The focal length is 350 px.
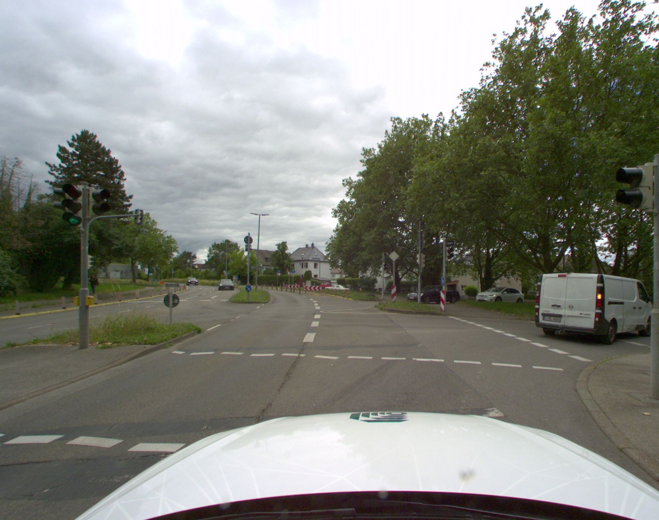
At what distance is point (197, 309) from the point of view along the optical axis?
20.3 m

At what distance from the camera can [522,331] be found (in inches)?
408

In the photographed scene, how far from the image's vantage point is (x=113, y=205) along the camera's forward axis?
36535 millimetres

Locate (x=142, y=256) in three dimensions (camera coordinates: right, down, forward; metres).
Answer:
(-33.72, -0.37, 69.47)

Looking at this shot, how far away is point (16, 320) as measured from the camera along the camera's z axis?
16177mm

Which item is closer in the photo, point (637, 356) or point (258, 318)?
point (637, 356)

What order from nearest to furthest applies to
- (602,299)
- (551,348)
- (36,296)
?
(551,348), (602,299), (36,296)

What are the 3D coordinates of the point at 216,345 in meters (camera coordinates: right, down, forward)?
(-2.73, 2.10, 8.99)

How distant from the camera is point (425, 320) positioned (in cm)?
1306

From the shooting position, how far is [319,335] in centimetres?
992

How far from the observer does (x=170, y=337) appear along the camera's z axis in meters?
9.40

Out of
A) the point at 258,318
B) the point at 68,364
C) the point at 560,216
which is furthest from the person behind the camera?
the point at 560,216

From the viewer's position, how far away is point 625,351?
7608mm

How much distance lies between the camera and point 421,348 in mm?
7423

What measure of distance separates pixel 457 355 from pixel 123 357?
670cm

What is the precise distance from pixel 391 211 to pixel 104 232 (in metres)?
25.1

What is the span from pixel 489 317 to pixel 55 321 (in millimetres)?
17862

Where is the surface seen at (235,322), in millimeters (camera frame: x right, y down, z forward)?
(-3390, 2333, 13505)

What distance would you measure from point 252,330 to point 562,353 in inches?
340

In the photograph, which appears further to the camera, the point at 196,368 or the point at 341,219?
the point at 341,219

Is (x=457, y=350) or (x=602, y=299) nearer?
(x=457, y=350)

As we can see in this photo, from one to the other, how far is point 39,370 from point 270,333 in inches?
197

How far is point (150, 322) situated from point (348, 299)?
2048 cm
